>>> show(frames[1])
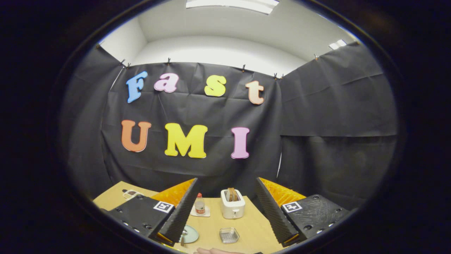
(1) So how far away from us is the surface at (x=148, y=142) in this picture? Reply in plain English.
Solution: That's 0.776 m.
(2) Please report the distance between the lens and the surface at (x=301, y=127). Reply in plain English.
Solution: Maybe 0.733 m.
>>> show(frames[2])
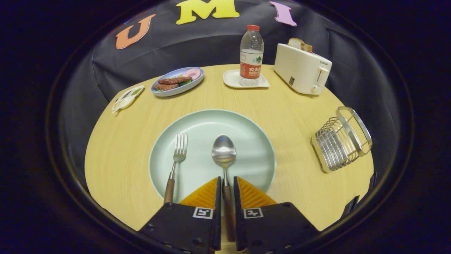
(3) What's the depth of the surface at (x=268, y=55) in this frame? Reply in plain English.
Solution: 0.530 m or so.
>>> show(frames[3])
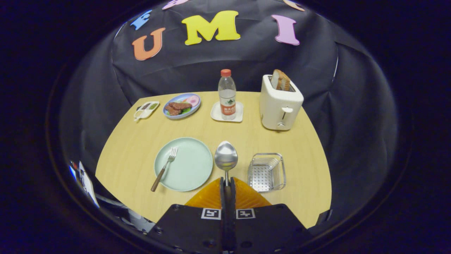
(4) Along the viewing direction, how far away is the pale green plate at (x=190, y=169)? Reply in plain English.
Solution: I'd say 0.325 m.
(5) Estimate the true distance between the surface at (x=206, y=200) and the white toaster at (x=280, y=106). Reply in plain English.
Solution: ~0.351 m
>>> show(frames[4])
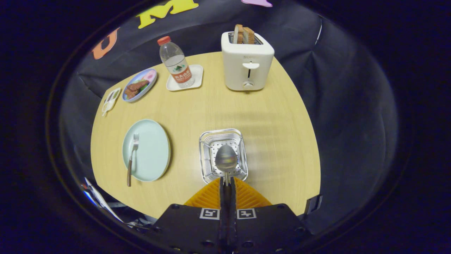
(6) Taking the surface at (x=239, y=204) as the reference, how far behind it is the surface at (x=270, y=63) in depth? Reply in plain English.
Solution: by 0.160 m
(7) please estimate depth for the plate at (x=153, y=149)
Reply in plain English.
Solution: Close to 0.279 m.
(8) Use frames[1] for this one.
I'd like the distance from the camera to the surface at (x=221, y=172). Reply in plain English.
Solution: Estimated at 0.901 m.
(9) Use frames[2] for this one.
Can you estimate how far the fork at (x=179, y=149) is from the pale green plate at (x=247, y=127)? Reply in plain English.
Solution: Around 0.134 m.
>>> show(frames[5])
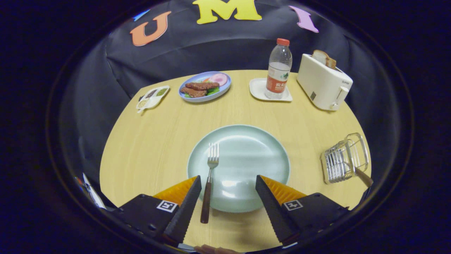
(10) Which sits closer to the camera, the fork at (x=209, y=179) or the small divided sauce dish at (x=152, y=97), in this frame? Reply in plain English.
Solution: The fork is closer.
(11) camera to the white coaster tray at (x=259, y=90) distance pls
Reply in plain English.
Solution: The white coaster tray at (x=259, y=90) sits about 0.377 m away.
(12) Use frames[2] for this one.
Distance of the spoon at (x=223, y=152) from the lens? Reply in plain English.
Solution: The camera is 0.180 m from the spoon at (x=223, y=152).
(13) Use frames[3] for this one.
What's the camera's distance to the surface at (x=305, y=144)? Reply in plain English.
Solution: 0.374 m, roughly.
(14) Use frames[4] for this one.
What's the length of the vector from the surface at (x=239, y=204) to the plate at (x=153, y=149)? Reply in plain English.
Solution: I'd say 0.310 m.
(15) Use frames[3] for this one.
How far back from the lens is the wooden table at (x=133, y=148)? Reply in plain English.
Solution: The depth is 0.382 m.
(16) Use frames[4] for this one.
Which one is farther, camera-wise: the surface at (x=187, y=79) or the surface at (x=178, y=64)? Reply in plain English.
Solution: The farther one is the surface at (x=187, y=79).
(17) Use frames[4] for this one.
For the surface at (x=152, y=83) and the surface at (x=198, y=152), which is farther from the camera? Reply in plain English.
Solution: The surface at (x=152, y=83) lies farther out.
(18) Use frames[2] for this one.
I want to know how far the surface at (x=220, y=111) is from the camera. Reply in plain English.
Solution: 0.219 m or so.
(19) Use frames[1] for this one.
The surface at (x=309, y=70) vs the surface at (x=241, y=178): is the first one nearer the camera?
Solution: Yes
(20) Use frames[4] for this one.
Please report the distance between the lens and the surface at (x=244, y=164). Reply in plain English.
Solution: It's about 0.258 m away.
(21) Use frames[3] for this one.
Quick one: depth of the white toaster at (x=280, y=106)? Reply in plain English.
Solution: 0.333 m or so.
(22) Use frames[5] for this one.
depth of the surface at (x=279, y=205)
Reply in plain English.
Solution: About 0.067 m from the camera.
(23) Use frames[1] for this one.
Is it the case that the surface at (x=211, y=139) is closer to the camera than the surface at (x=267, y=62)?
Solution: Yes
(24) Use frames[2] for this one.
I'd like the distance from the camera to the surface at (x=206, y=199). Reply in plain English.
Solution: The camera is 0.087 m from the surface at (x=206, y=199).
